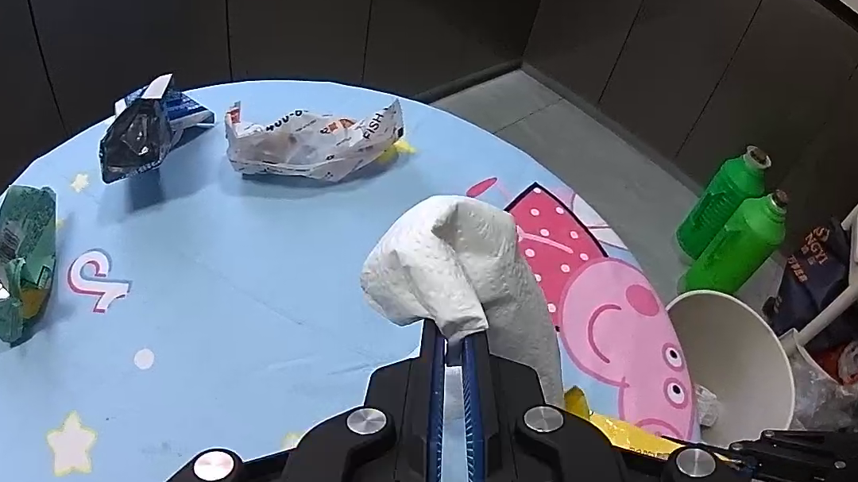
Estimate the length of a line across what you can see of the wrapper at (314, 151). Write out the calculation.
Real size: about 4.8 cm
Endpoints: (313, 114), (315, 179)
Apparent size = sqrt((315 - 313)^2 + (179 - 114)^2) = 65 px
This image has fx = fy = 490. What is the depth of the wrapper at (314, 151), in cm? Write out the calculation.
Distance = focal length * real size / apparent size = 490 * 4.8 / 65 = 36.2 cm
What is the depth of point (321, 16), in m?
0.916
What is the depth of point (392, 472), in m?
0.070
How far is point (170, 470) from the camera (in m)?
0.200
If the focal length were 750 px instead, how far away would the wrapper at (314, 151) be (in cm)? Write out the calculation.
Distance = focal length * real size / apparent size = 750 * 4.8 / 65 = 55.4 cm
